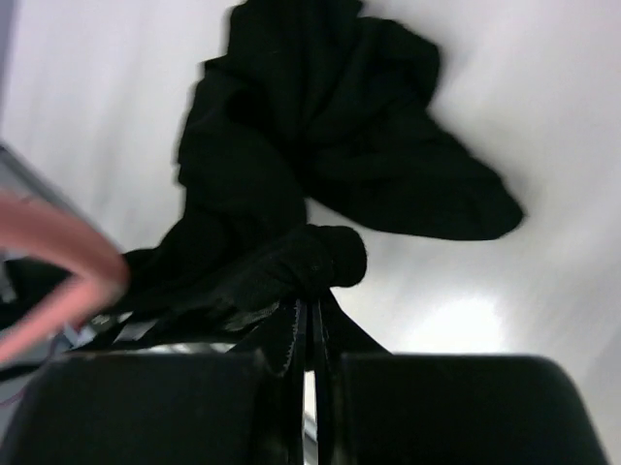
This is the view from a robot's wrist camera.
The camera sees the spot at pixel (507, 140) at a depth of 0.237 m.
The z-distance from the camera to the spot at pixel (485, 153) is 0.244 m.
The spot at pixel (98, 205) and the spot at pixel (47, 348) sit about 0.247 m from each other.
